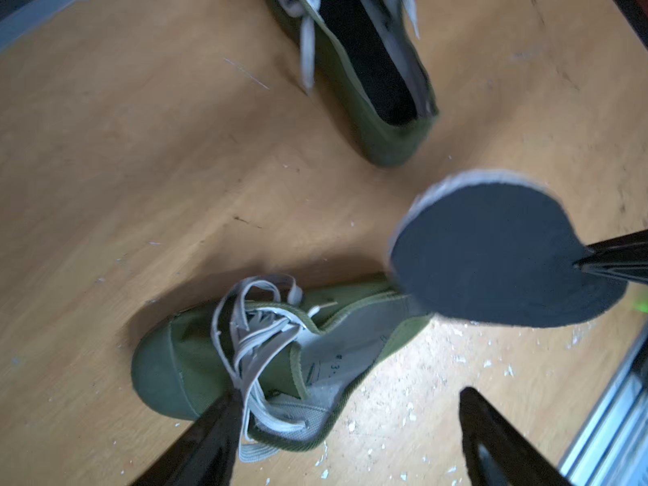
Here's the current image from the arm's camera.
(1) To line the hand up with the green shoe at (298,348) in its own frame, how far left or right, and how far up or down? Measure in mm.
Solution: Left by 31 mm / down by 63 mm
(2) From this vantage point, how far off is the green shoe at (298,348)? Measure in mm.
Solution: Approx. 196 mm
